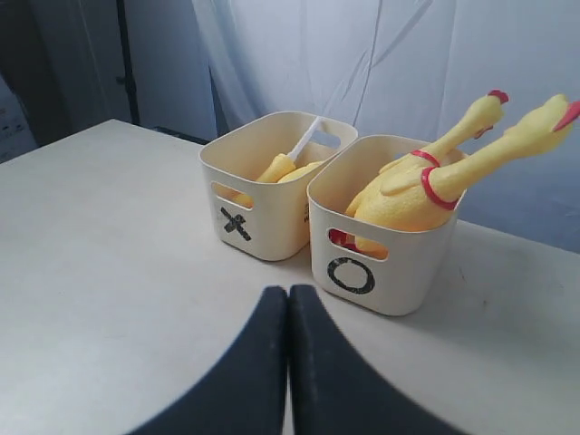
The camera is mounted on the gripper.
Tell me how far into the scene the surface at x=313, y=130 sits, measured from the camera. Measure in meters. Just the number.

0.775

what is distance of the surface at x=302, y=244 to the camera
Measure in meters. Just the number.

0.686

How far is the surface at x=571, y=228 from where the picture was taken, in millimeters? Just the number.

790

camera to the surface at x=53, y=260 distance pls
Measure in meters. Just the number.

0.685

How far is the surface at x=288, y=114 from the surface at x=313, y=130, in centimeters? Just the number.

6.4

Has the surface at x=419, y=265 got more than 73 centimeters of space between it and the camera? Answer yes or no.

No

